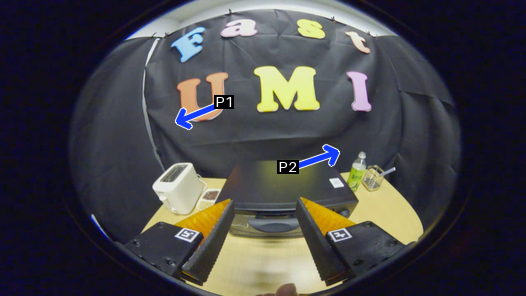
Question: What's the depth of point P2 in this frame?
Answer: Roughly 78.1 cm.

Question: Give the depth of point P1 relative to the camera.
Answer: Roughly 68.0 cm.

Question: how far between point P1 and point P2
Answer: Roughly 104.1 cm.

